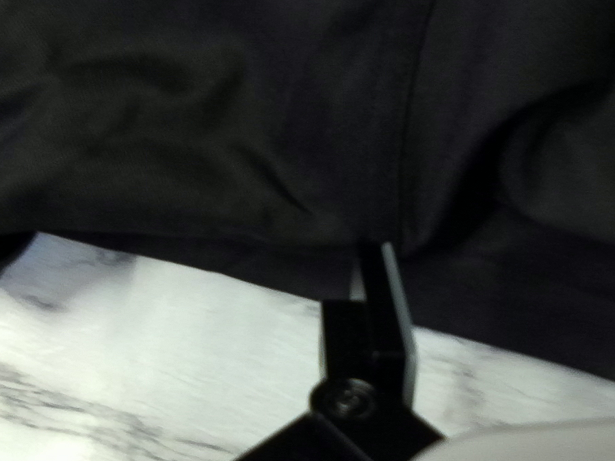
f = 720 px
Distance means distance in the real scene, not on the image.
The segment joining the spot at pixel <31, 175> and the spot at pixel <118, 176> has a length of 0.024 m.
The distance from the spot at pixel <456, 349> to the spot at pixel <481, 283> is 0.032 m.
The camera sees the spot at pixel <481, 283> at a depth of 0.227 m.
